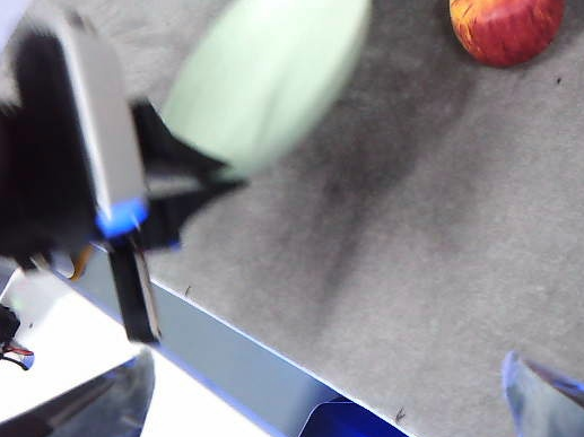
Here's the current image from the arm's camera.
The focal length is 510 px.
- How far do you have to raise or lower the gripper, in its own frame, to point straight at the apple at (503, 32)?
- The gripper should go 9.4 centimetres up.
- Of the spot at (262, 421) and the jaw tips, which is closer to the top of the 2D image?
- The jaw tips are nearer the top of the 2D image than the spot at (262, 421).
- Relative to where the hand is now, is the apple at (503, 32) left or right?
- Right for the apple at (503, 32).
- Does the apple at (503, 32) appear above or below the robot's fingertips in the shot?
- The apple at (503, 32) appears above the robot's fingertips in the shot.
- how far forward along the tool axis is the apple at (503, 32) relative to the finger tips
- Around 23.7 centimetres to go.
